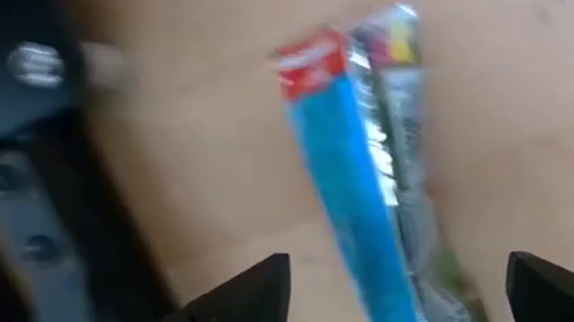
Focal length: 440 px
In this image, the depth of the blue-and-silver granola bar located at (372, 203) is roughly 0.105 m.
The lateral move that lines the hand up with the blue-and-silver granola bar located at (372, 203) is 0.003 m to the left.
